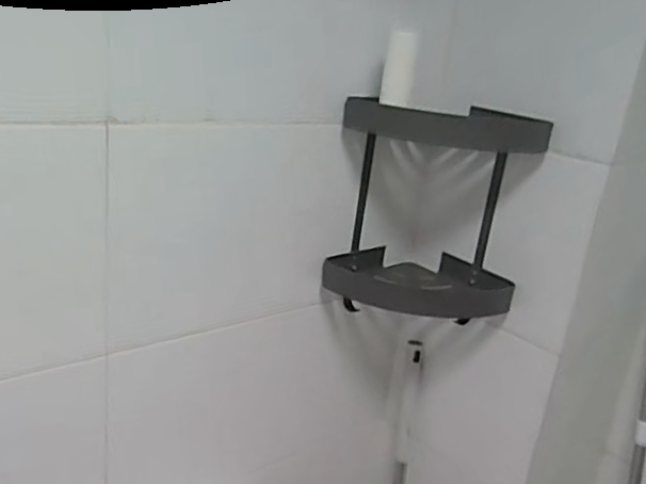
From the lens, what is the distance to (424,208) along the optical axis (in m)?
1.118

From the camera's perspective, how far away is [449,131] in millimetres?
1058

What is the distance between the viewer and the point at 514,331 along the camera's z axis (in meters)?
1.026

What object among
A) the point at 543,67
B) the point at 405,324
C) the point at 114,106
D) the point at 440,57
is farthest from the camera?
the point at 405,324

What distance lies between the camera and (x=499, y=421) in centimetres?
107.7

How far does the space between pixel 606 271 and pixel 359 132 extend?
0.569 m

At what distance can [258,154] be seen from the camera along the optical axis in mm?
929

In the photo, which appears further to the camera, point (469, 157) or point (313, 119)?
point (469, 157)

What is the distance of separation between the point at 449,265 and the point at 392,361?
23.5 centimetres

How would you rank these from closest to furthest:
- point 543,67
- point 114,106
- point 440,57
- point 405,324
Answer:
point 114,106 < point 543,67 < point 440,57 < point 405,324

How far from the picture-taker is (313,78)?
3.034 ft

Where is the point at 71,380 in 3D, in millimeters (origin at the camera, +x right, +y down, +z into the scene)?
(-389, 214, 977)

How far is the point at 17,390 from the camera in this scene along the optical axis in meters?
0.943

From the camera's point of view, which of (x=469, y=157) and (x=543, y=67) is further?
(x=469, y=157)

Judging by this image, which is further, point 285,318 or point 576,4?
point 285,318

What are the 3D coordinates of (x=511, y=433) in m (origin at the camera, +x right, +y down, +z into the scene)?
(0.318, 0.324, 1.067)

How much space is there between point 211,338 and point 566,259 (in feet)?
1.822

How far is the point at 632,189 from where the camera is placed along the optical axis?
121.7 centimetres

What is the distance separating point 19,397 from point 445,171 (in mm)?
765

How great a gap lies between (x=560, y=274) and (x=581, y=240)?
6.5 centimetres

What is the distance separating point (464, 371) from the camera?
1111 millimetres

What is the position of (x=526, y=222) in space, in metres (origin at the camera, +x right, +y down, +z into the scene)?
(0.319, -0.031, 0.990)

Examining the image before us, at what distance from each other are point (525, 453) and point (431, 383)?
0.199 m
